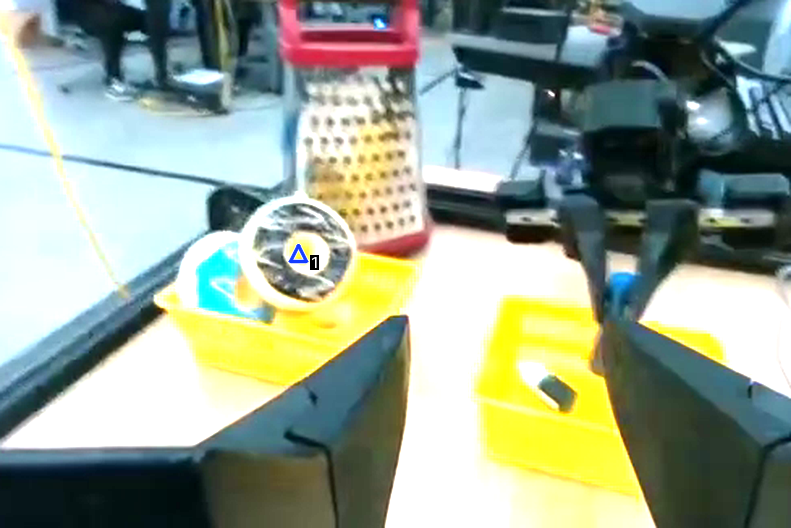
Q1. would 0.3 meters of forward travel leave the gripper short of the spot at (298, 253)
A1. no

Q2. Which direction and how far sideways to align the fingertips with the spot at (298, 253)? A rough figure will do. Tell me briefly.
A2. 0.12 meters to the left, more or less.

